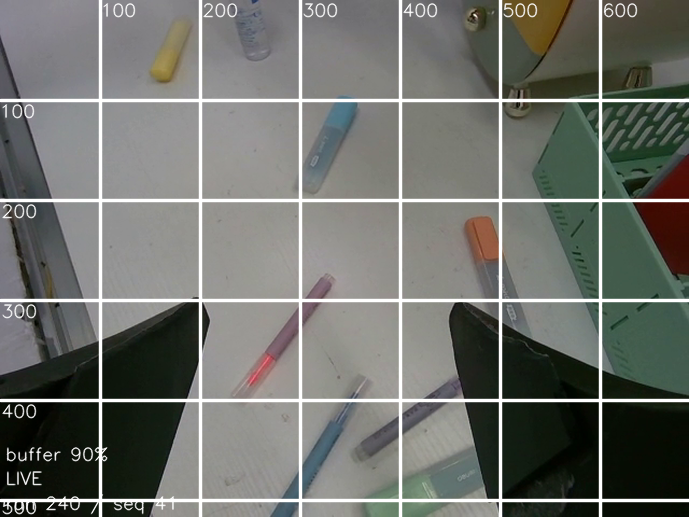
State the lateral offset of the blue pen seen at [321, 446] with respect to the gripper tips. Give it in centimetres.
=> left: 1.0
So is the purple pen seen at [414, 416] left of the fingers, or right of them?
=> right
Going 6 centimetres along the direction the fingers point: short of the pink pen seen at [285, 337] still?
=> Yep.
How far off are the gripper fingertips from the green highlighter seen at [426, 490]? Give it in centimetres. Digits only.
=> 18.0
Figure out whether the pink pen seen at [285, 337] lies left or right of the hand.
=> left
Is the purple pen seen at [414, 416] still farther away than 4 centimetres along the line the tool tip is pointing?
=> Nope.
